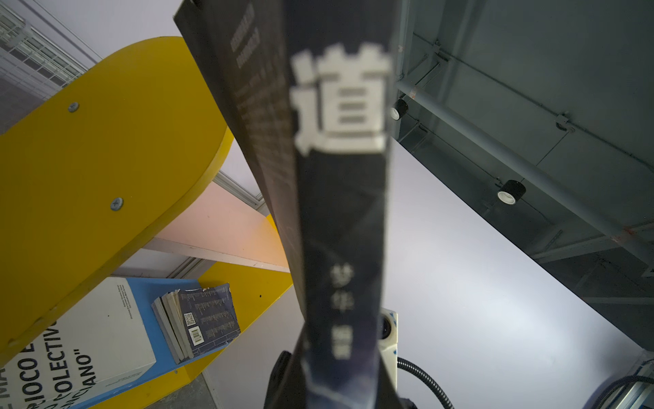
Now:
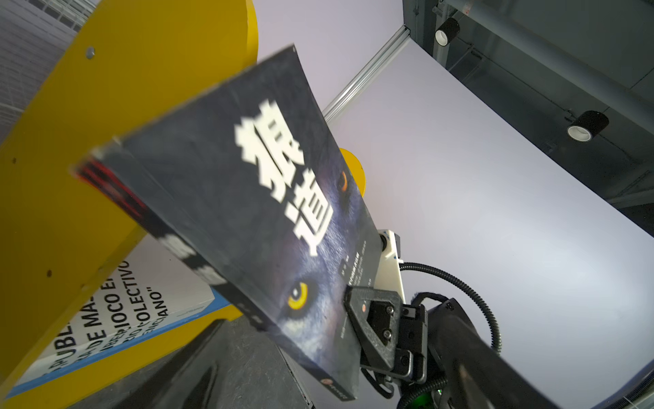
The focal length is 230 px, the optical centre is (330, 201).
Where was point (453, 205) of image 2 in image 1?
[407, 257]
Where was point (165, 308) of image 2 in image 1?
[92, 375]
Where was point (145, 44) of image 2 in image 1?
[134, 107]
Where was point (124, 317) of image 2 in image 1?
[38, 388]
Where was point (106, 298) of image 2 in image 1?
[20, 363]
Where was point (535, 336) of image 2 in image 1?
[488, 387]
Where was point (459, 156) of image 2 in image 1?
[410, 213]
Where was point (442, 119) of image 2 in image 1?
[395, 180]
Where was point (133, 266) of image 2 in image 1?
[61, 324]
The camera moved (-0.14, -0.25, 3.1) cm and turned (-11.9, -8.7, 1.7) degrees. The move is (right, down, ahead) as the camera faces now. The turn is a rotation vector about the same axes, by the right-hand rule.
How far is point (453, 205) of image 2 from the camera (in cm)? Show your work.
Match in image 1: (407, 257)
Lens distortion: small
Without the rotation = (407, 257) rotated by (11.9, 8.7, -1.7) degrees = (446, 207)
Shift in x = 446 − 453 = -7 px, too small to triangulate
Depth by eye ≈ 68.9 cm
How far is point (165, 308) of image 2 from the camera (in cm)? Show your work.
Match in image 1: (92, 375)
Lens distortion: small, but non-square pixels can throw off triangulation
Depth by eye ≈ 33.3 cm
